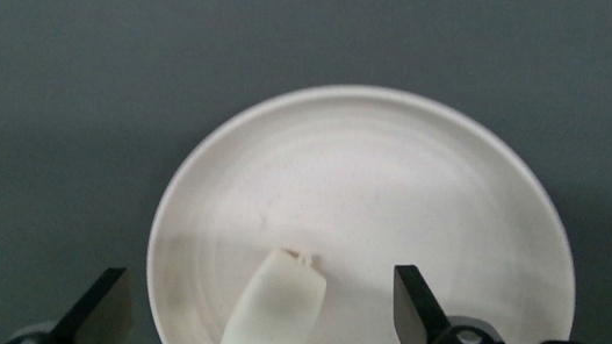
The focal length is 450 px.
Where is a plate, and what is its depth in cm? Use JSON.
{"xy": [362, 178], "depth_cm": 21.9}
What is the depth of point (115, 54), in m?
0.232
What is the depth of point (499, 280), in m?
0.214
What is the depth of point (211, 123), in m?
0.231
